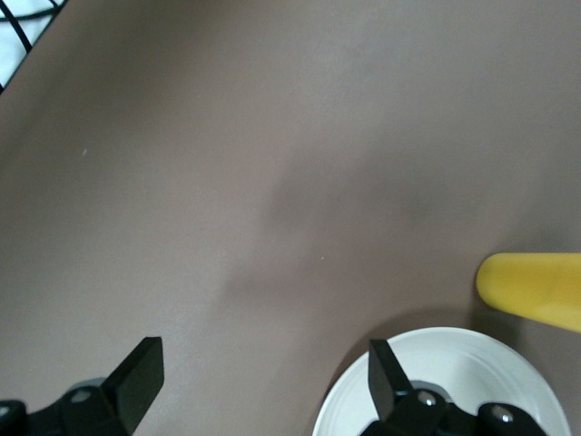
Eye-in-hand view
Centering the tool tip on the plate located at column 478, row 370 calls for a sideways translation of 15.9 centimetres right.
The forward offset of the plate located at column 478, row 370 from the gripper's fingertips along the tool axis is 10.3 centimetres.
